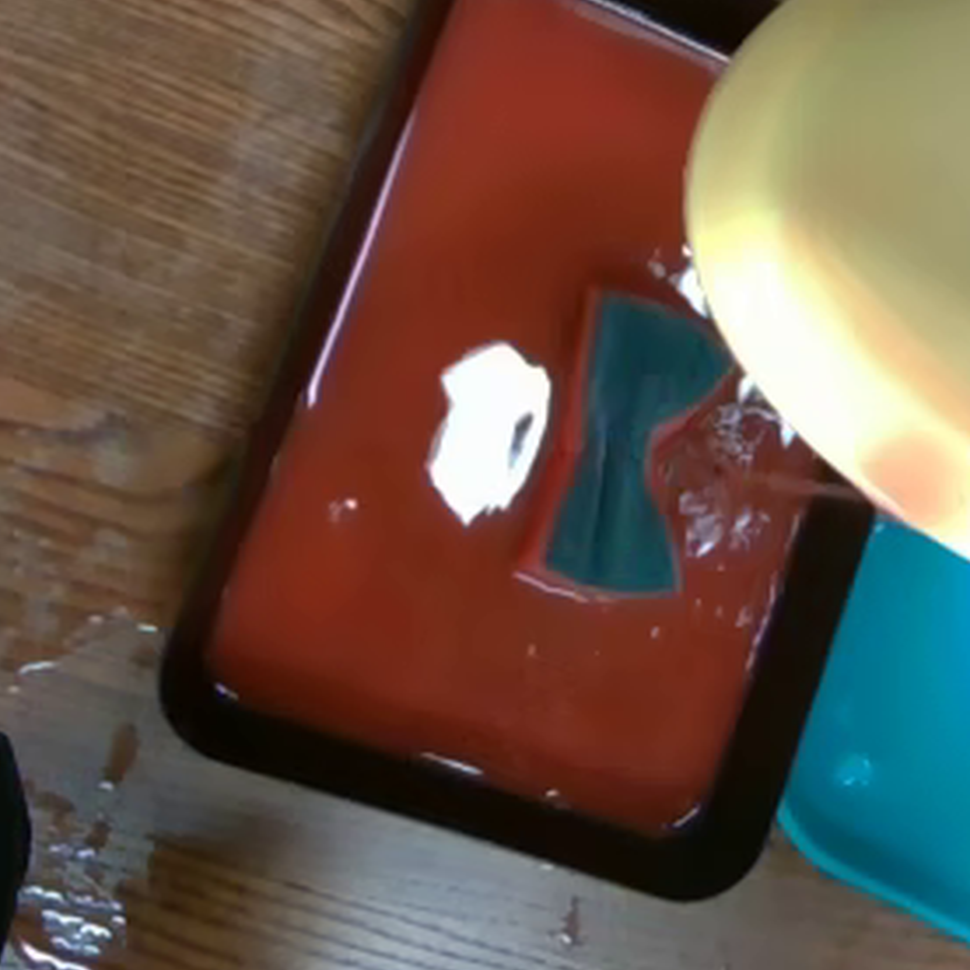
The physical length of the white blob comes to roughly 2 inches.
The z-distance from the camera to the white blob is 14 inches.
